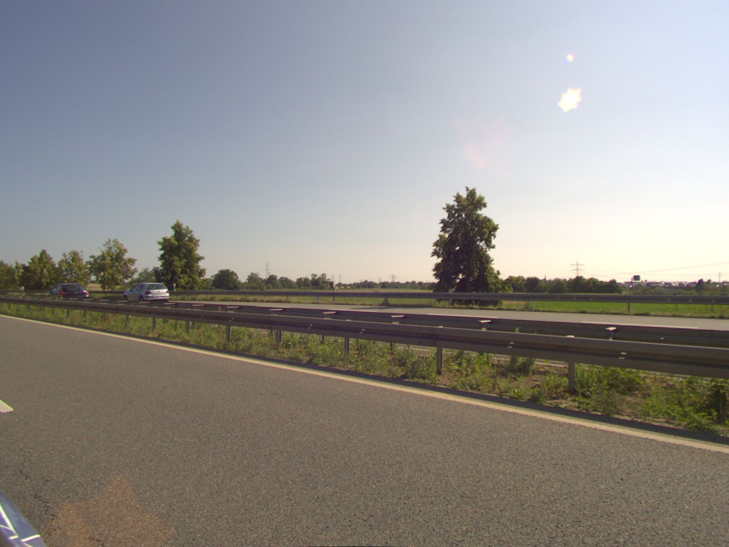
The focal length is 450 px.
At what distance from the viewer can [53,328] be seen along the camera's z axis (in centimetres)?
1473

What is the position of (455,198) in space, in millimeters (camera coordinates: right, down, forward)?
(5315, -4210, 26478)

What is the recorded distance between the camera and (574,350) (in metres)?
5.66

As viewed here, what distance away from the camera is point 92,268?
170ft

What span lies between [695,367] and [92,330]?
49.9 ft

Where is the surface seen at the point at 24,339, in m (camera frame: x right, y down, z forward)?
(-9.04, 1.71, 11.90)

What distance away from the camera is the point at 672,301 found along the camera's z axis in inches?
683

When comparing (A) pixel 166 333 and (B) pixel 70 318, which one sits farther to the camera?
(B) pixel 70 318

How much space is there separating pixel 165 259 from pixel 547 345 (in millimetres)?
42621

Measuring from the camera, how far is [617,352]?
212 inches

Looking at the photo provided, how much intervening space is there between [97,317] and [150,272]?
29312mm

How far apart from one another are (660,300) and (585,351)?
14814 millimetres

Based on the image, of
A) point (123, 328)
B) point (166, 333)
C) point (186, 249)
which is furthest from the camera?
point (186, 249)

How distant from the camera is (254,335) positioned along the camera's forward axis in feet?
32.5

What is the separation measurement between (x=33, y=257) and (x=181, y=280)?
4532 cm

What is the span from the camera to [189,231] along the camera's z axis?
4455 centimetres

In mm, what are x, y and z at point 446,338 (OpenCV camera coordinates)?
(1223, 944, 6808)

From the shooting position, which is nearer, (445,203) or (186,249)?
(445,203)

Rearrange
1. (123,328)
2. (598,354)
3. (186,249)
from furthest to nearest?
(186,249) > (123,328) > (598,354)

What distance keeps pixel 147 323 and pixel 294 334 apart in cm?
712

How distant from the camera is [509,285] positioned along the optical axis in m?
25.3

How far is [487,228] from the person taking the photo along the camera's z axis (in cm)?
2581
